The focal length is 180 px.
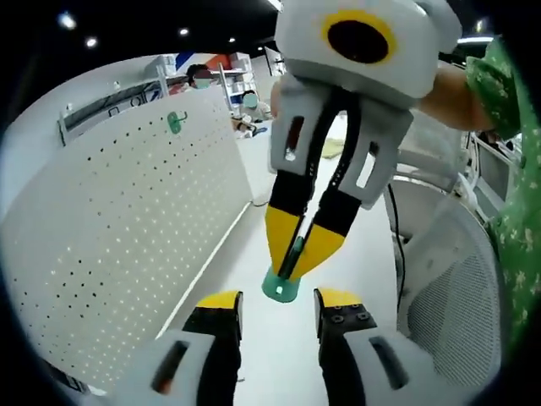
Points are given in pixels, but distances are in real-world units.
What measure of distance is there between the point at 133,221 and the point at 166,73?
2.832 meters

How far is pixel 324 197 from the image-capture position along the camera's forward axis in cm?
9.8

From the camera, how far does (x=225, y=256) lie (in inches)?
16.28

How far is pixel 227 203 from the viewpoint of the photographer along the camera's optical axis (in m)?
0.470

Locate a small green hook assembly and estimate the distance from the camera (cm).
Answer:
(279, 288), 11.1 cm

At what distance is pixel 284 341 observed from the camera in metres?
0.235

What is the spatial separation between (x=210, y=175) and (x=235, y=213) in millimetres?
150

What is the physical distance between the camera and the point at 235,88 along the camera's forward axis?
329.4 centimetres

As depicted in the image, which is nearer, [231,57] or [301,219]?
[301,219]

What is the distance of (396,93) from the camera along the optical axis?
59mm

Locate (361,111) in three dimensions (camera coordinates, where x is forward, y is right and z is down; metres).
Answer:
(0.082, 0.049, -0.054)

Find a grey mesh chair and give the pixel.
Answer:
(448,292)

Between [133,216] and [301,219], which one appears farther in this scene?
[133,216]

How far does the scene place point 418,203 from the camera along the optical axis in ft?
2.490

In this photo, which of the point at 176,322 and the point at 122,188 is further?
the point at 176,322

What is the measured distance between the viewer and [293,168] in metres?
0.099

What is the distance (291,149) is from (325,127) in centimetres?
2.7

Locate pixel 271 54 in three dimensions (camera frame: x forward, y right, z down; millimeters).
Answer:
(1460, -33, -1707)

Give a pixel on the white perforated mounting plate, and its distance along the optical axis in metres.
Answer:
[127,228], 0.212 metres

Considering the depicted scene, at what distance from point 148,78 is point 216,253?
3.085m
